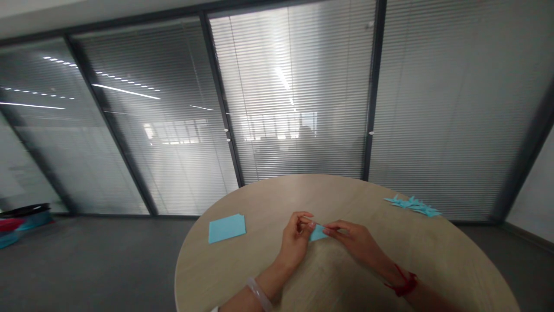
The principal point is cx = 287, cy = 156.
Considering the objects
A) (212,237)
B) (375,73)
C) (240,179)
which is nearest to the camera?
(212,237)

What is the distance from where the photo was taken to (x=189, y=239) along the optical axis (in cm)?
41.6

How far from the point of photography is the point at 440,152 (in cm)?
107.2

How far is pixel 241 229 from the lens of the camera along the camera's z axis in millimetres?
444

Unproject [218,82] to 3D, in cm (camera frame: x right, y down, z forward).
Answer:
(-50.6, -72.0, 101.7)

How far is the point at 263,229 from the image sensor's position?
0.452 metres

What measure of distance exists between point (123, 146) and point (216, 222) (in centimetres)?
165.7

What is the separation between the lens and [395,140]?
3.469 ft

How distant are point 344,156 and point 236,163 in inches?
56.32

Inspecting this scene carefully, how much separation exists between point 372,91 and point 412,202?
3.095 feet

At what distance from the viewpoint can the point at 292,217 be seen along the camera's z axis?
1.037 feet

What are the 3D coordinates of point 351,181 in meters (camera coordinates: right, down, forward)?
(0.364, 0.186, 0.781)

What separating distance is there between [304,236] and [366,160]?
3.427 feet

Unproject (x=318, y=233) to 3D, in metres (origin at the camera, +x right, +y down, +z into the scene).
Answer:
(0.073, 0.237, 0.320)

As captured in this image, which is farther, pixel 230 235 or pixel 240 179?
pixel 240 179

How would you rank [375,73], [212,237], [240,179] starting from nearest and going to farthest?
1. [212,237]
2. [375,73]
3. [240,179]

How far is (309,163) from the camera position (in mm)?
2034

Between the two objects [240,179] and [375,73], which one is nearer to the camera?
[375,73]

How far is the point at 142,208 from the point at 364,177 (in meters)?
2.538

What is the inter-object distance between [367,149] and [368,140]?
0.096 m

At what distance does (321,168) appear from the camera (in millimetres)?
1979

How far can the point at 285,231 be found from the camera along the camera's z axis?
30.0 centimetres
